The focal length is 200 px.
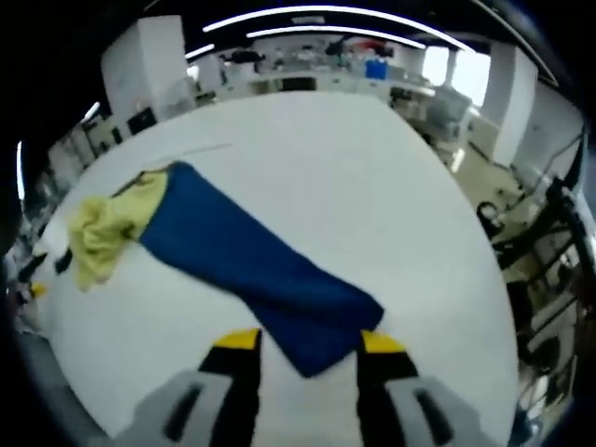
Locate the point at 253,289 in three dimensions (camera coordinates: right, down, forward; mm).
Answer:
(-46, 42, 165)

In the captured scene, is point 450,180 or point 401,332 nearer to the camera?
point 401,332

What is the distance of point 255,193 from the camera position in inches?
10.12

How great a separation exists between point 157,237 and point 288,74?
2435mm

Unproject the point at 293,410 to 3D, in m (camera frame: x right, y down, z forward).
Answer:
(-0.009, 0.129, 0.109)

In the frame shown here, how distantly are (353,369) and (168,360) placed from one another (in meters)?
0.169

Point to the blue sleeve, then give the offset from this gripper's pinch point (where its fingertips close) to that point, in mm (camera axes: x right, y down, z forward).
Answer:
(251, 265), offset (-64, -32, 58)

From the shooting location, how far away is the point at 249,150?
0.342m

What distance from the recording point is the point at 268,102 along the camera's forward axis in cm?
61.0

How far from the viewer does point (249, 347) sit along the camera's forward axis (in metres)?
0.084

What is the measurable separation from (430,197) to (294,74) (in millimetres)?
2368

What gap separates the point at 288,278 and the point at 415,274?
0.128 meters

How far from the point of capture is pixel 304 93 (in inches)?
27.80

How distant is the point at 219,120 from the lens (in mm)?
519

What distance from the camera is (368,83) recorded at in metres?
1.517

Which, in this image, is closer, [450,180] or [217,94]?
[450,180]

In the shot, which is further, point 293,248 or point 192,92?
point 192,92

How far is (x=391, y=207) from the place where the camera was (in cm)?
23.3
